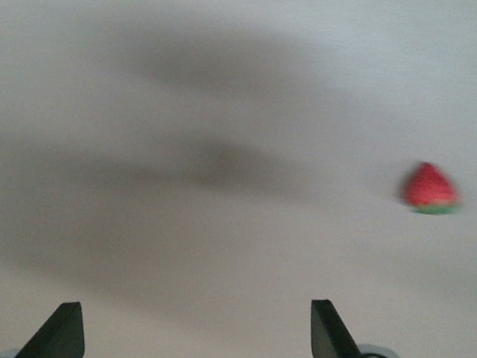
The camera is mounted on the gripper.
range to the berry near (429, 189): 11in
